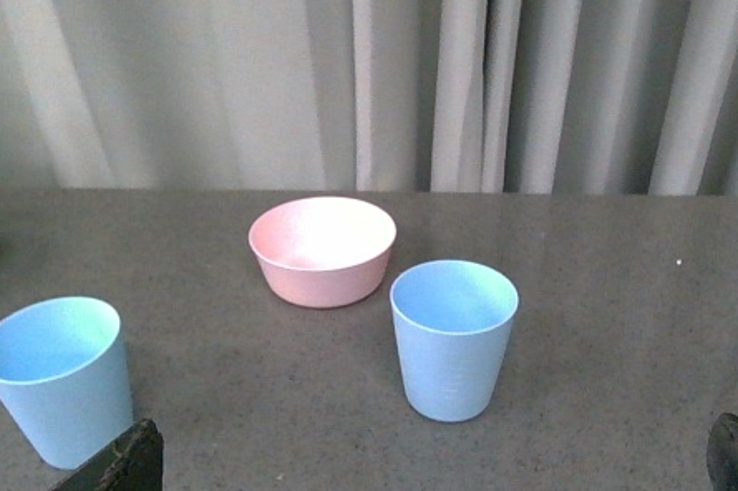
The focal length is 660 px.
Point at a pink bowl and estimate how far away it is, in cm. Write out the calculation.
Pixel: (320, 249)
Opposite edges: (254, 252), (388, 252)
Size in pixels = 388 − 254 = 134 px
True size ≈ 11.1 cm
Depth = focal length × true size / size in pixels = 660 × 11.1 / 134 = 54.7 cm
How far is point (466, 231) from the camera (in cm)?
63.3
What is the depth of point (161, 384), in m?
0.455
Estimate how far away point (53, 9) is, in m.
0.608
